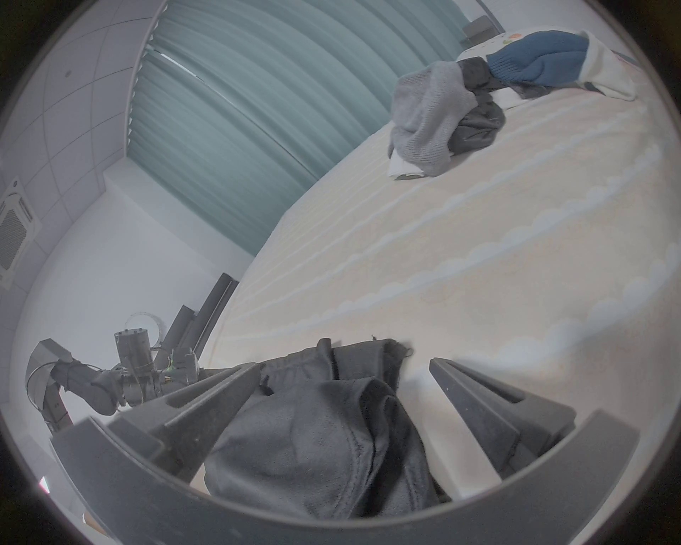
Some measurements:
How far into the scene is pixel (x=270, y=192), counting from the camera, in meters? 1.64 m
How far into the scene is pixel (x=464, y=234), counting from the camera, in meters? 0.14 m
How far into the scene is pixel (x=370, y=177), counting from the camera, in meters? 0.41 m
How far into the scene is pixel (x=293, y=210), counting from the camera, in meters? 1.14 m
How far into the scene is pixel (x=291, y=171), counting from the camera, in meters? 1.44 m
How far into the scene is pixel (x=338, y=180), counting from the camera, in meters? 0.70 m
